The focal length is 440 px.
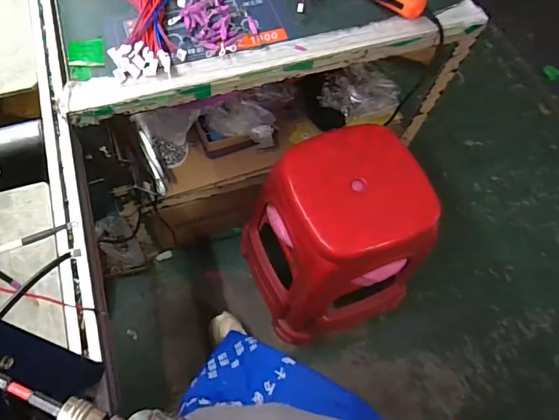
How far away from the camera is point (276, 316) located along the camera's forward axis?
1212mm

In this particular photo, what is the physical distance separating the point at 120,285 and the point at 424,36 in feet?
3.367

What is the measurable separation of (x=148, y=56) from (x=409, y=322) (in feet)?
3.581

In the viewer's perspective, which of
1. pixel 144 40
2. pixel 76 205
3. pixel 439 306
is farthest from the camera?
pixel 439 306

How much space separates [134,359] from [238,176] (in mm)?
614

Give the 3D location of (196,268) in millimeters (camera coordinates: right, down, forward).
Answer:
(-259, 178, 1344)

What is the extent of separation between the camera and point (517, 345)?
1.382 m

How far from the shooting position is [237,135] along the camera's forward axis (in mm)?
1067

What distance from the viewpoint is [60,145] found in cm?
69.0

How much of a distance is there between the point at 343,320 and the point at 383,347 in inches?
5.14

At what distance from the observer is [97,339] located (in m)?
0.569

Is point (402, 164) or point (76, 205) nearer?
point (76, 205)

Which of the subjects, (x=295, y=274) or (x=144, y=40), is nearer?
(x=144, y=40)

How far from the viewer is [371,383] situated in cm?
131.5

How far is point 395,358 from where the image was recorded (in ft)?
4.310

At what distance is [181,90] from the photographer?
732mm

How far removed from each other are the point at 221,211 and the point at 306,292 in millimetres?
424

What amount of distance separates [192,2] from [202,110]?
303 millimetres

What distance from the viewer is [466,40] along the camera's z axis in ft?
2.959

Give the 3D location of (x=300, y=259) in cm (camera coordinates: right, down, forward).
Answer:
(4.1, 10.4, 96.6)

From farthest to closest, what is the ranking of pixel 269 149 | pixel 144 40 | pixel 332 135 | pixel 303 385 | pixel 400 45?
pixel 269 149 → pixel 332 135 → pixel 400 45 → pixel 144 40 → pixel 303 385

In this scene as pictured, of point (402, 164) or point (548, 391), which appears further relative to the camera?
point (548, 391)

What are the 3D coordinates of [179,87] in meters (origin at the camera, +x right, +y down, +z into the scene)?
(-0.171, -0.208, 0.728)
